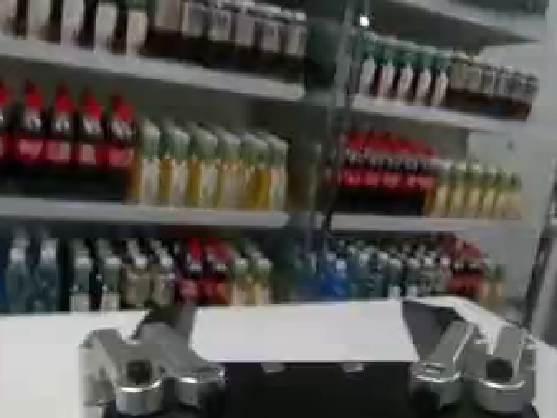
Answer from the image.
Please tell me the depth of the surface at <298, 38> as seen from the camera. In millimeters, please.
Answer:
Depth: 1474 mm.
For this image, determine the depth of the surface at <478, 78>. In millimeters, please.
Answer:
Close to 1813 mm.
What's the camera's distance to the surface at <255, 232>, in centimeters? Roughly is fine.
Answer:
I'd say 174 cm.
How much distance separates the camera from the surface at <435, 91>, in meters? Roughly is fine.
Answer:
The surface at <435, 91> sits about 1.75 m away.
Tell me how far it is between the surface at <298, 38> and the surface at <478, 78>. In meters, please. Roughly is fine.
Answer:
roughly 0.70 m
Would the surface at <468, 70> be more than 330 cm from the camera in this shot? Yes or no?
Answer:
No.
